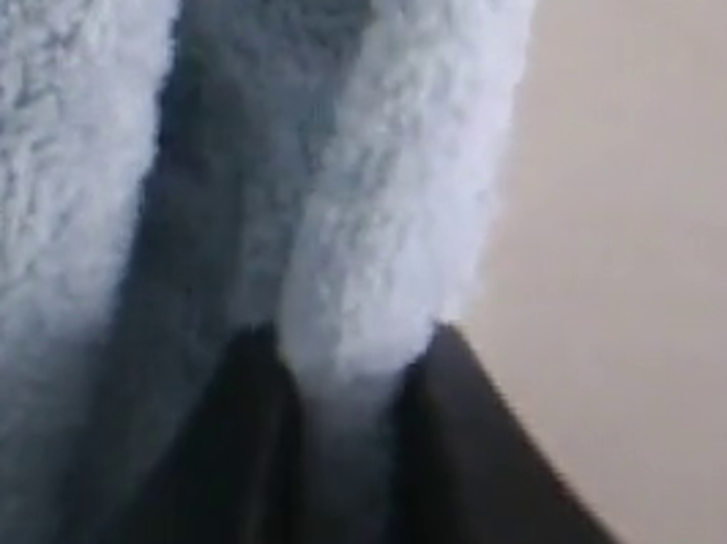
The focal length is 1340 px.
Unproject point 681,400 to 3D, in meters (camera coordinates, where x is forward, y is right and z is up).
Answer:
(0.131, 0.030, -0.012)

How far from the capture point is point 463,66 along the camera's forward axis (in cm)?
10.6

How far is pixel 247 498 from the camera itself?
0.089 m

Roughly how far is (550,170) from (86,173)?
0.047 m

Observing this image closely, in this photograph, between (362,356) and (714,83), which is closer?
(362,356)

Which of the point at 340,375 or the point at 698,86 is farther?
the point at 698,86

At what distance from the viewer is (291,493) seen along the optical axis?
97mm

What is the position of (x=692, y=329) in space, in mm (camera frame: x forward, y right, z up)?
(131, 31, -5)

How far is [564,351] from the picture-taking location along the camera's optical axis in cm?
13.3

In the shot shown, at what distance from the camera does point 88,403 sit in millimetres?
116

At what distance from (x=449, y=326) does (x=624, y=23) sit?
1.52 inches

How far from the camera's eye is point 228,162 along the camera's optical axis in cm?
11.9

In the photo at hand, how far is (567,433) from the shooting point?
0.436ft

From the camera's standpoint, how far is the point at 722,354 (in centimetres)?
13.0

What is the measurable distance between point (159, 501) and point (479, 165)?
0.037 meters

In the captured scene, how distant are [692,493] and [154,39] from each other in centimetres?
6.5

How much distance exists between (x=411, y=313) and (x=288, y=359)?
10 mm

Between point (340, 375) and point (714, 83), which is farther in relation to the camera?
point (714, 83)

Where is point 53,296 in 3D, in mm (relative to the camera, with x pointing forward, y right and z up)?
(113, -26, -2)

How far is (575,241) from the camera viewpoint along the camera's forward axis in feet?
0.437
